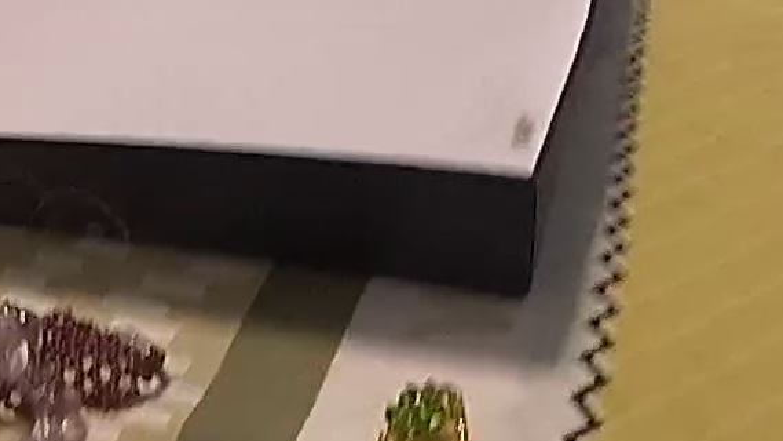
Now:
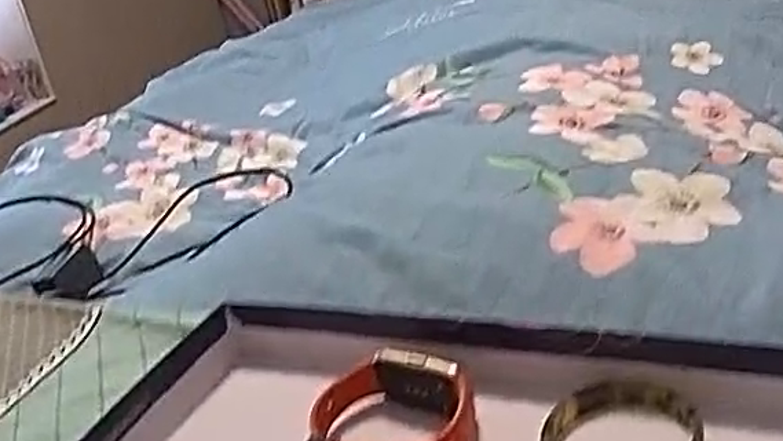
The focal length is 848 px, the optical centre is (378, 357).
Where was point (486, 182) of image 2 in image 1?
out of view
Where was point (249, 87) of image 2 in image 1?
out of view
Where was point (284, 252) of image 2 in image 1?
out of view
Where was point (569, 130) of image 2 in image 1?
out of view
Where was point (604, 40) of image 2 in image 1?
out of view
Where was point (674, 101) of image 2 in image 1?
out of view
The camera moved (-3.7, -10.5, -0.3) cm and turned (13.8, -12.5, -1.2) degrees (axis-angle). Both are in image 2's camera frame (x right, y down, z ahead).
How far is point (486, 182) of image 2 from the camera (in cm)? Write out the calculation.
In image 1: out of view, so can't triangulate
Estimated depth ≈ 63.8 cm
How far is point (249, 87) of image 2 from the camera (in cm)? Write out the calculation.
In image 1: out of view, so can't triangulate
Estimated depth ≈ 125.6 cm
